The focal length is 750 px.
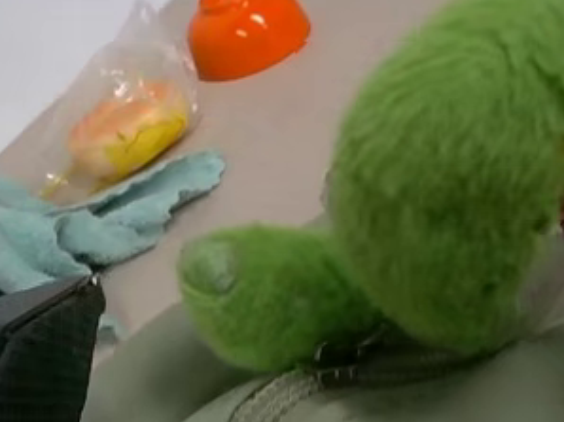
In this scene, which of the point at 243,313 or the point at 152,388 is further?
the point at 152,388

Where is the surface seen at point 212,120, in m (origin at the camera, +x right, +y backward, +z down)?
(-0.052, -0.575, -0.069)

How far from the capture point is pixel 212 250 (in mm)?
106

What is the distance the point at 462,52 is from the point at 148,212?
402mm

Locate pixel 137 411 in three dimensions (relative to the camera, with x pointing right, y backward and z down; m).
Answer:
(-0.024, -0.123, 0.033)

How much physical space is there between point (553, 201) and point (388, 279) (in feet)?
0.064

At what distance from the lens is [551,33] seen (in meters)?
0.076

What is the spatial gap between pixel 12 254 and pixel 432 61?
1.350 ft

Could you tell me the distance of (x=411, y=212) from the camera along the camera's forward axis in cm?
7.7

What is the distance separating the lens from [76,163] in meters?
0.539

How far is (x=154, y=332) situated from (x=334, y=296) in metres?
0.043

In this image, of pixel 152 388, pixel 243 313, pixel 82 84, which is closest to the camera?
pixel 243 313

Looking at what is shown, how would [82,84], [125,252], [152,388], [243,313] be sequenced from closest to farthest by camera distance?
1. [243,313]
2. [152,388]
3. [125,252]
4. [82,84]

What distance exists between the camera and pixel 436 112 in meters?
0.074

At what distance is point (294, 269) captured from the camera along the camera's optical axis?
0.331 feet

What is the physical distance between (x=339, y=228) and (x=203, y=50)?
560 mm

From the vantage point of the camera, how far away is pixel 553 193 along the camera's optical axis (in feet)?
0.260

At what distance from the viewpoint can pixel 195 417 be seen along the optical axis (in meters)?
0.112

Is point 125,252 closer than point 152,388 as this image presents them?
No

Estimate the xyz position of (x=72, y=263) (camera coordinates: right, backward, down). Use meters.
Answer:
(-0.121, -0.437, 0.031)

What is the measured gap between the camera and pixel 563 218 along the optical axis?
8.4 cm

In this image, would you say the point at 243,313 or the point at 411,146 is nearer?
the point at 411,146
